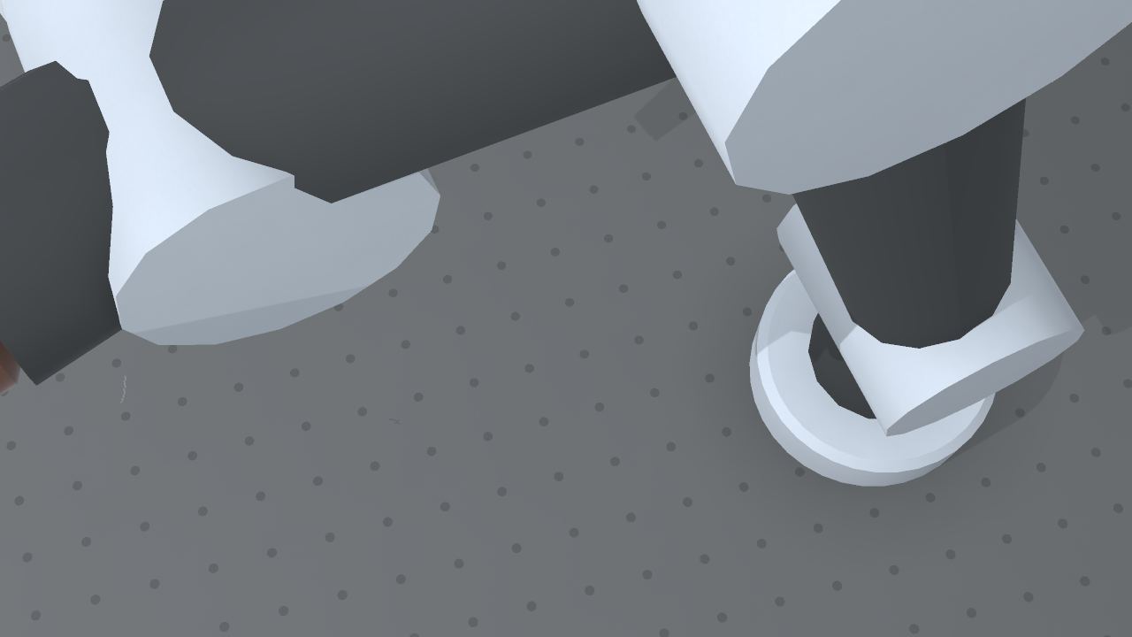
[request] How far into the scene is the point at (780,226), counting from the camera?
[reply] 51.6 cm.
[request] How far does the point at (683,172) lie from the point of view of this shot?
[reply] 65.5 cm.
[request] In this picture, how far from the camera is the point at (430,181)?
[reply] 32.2 cm.
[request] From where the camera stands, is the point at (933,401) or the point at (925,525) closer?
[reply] The point at (933,401).
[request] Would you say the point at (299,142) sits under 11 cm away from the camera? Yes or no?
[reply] No.
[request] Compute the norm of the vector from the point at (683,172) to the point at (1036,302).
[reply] 21.7 cm.
